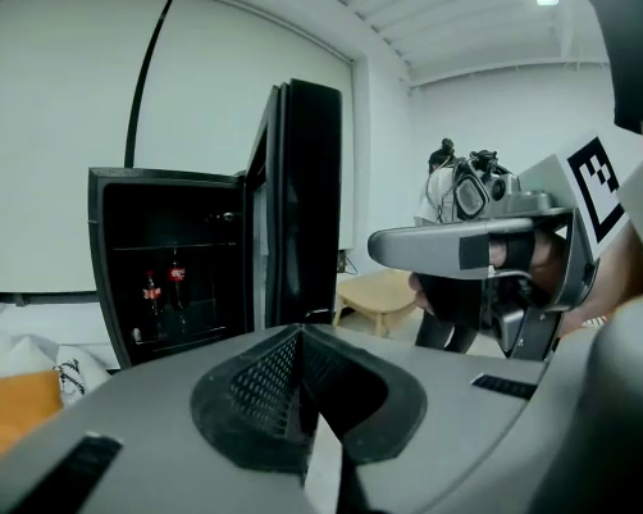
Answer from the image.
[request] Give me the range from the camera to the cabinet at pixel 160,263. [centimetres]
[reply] about 51.4 centimetres
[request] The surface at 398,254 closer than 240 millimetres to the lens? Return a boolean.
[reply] true
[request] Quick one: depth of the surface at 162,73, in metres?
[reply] about 0.587 metres
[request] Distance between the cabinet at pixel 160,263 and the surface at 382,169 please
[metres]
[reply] about 1.847 metres
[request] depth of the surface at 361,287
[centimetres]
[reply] about 139.1 centimetres
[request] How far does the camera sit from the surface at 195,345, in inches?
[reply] about 22.7 inches
